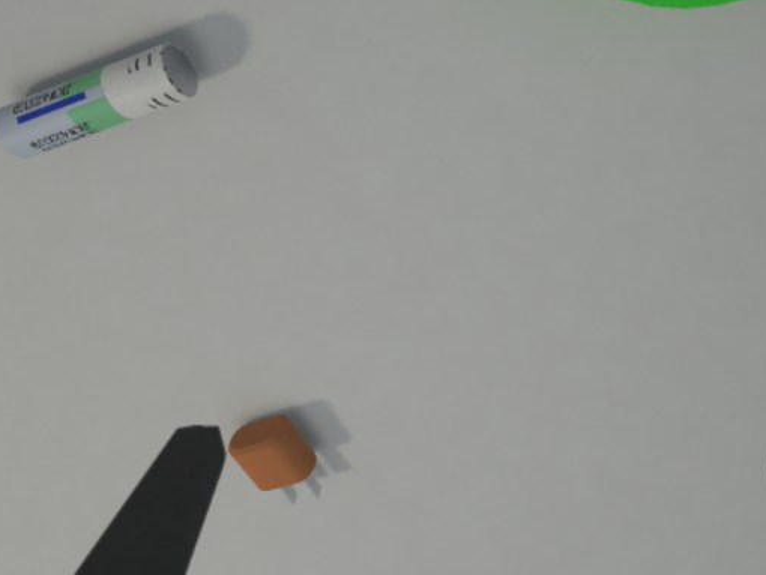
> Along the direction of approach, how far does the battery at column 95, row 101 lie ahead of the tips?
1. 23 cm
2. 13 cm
2. 13 cm
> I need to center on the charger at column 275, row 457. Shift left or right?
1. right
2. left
2. left
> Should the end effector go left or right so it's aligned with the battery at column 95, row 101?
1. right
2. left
2. left
